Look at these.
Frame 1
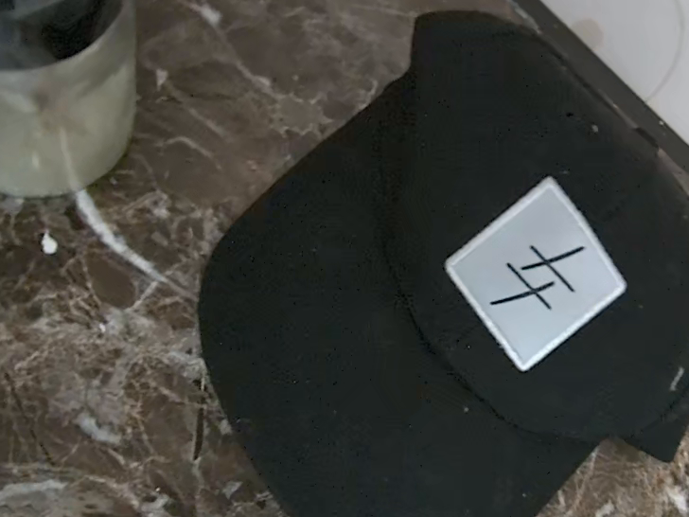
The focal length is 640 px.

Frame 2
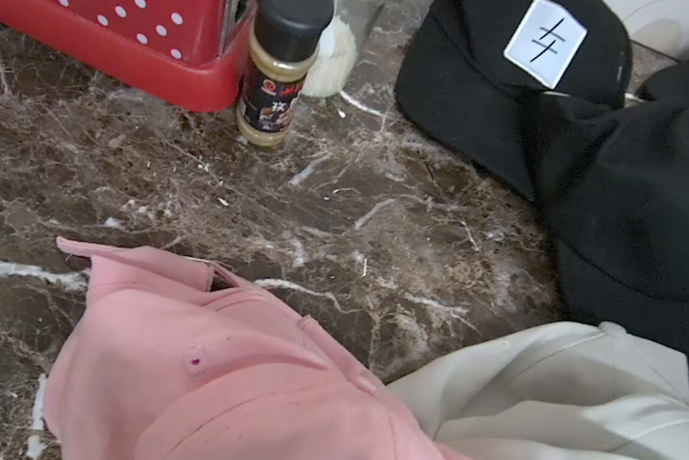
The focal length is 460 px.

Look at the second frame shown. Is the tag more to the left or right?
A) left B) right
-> B) right
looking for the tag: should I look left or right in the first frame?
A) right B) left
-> A) right
